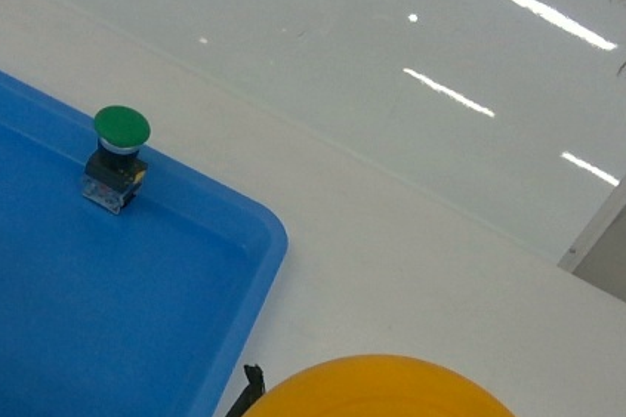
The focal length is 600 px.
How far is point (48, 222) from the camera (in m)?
0.423
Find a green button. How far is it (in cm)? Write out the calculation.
Pixel: (122, 126)
Edges: (97, 115), (146, 140)
Apparent span = √((146 - 97)² + (140 - 115)²) = 55 px
Physical span ≈ 3.6 cm
Depth = focal length × physical span / apparent span = 600 × 3.6 / 55 = 39.3 cm
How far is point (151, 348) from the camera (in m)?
0.394
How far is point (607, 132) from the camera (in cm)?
58.4
